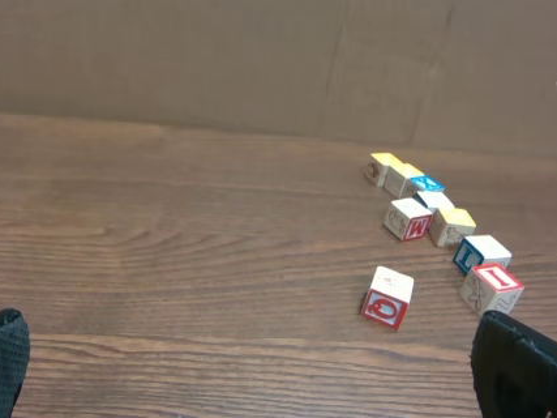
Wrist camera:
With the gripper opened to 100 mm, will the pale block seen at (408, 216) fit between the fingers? yes
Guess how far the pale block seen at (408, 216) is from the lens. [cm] ~41.3 cm
